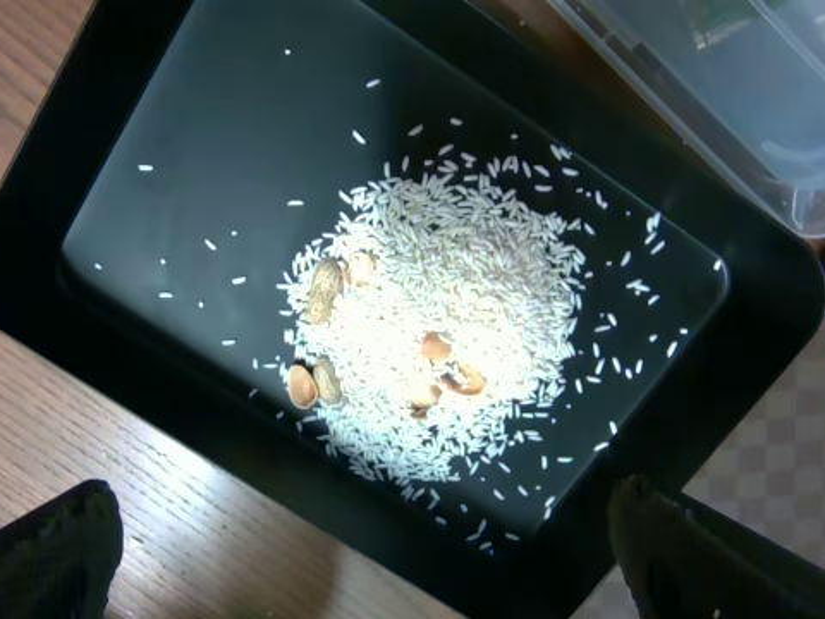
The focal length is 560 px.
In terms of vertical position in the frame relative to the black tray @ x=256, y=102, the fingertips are further down.
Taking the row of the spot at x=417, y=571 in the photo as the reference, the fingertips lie above it.
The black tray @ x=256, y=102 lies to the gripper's left.
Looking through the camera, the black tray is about 22.5 cm away.
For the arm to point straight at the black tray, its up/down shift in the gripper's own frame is 4.9 cm up.
